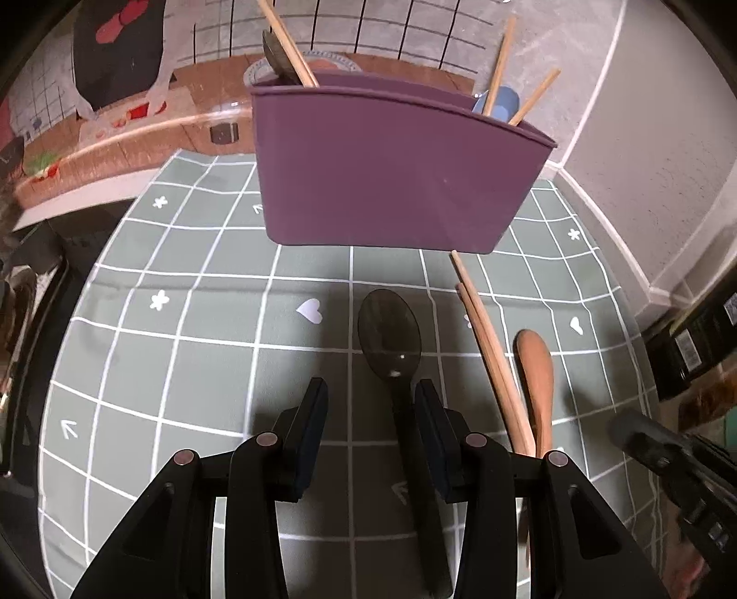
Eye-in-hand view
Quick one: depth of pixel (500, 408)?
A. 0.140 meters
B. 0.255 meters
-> A
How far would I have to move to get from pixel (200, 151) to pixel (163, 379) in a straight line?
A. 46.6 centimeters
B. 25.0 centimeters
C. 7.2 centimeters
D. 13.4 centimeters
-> B
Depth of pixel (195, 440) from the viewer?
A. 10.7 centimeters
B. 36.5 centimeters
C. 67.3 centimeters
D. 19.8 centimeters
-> A
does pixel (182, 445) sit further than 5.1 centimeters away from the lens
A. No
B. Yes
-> B
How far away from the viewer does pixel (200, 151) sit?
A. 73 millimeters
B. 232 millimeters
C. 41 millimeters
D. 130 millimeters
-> B
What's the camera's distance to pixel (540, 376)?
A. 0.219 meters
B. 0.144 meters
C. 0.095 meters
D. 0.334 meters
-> B
